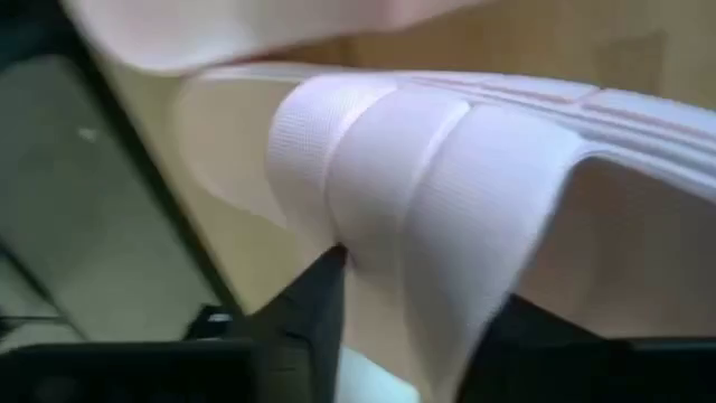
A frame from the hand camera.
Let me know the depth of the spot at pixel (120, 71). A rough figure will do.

The depth is 17 centimeters.

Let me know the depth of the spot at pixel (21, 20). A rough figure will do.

The depth is 16 centimeters.

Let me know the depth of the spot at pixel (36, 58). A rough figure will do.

The depth is 17 centimeters.

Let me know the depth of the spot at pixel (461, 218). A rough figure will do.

The depth is 7 centimeters.

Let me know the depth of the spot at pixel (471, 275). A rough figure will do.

The depth is 7 centimeters.

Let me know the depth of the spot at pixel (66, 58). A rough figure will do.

The depth is 17 centimeters.

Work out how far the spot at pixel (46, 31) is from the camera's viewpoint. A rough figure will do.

The depth is 17 centimeters.

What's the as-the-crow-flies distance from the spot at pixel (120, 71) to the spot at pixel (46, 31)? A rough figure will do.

Looks like 4 centimeters.

